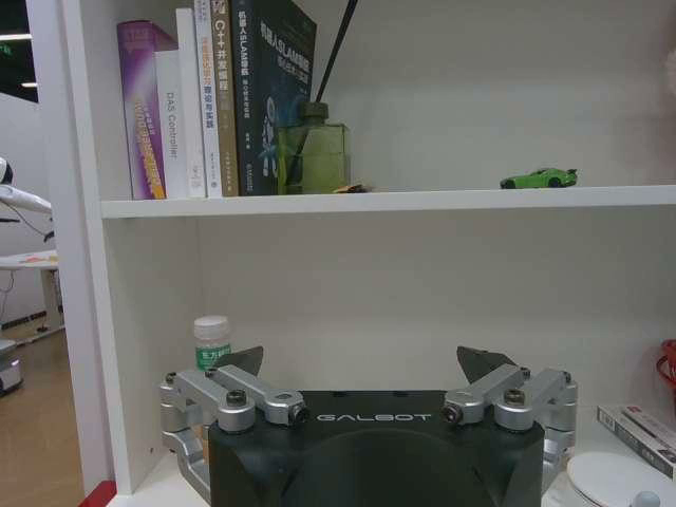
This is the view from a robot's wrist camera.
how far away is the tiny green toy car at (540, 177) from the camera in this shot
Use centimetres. 46.6 cm.
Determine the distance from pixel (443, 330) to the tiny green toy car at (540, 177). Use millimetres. 291 mm.
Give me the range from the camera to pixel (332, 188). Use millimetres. 524 mm.
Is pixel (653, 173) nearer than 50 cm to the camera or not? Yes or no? No.
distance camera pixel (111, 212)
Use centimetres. 44.1 cm.
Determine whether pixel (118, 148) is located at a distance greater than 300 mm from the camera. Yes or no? Yes.
